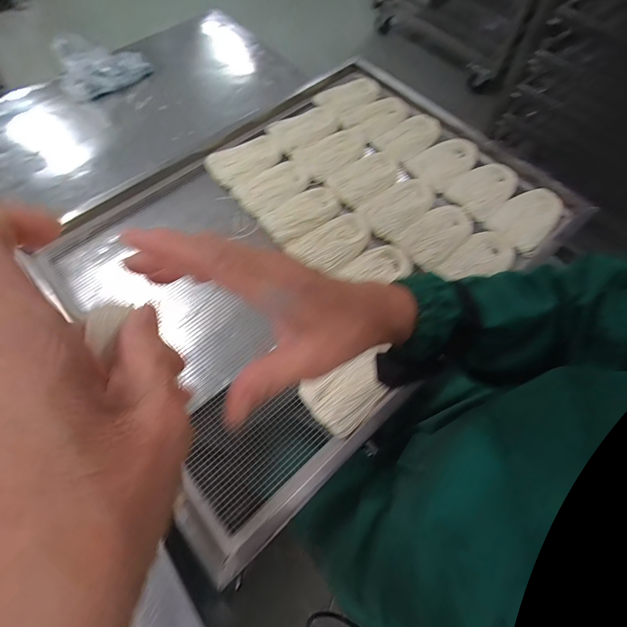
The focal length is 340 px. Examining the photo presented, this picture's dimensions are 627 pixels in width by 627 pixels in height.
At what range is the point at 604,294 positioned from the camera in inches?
11.33

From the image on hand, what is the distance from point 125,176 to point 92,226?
0.139m

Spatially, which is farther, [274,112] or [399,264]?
[274,112]

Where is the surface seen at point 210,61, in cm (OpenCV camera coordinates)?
(-57.8, -141.0, 187.5)

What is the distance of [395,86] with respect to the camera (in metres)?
0.740

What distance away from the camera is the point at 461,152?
2.190ft

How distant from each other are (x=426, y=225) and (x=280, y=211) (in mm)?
258

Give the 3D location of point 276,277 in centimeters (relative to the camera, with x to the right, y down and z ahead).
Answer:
(-2.1, -2.0, 18.8)

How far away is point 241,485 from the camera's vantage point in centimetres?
42.7

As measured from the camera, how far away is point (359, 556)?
15.31 inches

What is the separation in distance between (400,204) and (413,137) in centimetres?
19.5

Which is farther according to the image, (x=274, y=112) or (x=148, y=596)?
(x=274, y=112)

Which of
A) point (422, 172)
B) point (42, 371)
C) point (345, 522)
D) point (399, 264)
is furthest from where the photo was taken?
point (422, 172)

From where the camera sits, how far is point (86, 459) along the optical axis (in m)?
0.088

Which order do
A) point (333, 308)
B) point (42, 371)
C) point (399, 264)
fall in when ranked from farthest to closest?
point (399, 264) → point (333, 308) → point (42, 371)

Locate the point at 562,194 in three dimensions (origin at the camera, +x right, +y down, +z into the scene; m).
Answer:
(0.450, -0.215, 0.606)

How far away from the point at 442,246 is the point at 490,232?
0.308ft

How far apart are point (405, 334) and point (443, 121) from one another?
0.654 metres

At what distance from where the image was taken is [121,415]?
101 mm

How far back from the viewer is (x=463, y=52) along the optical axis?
6.650 feet

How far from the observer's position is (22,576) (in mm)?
75

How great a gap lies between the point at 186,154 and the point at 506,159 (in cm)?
63.9

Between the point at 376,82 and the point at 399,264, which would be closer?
the point at 399,264
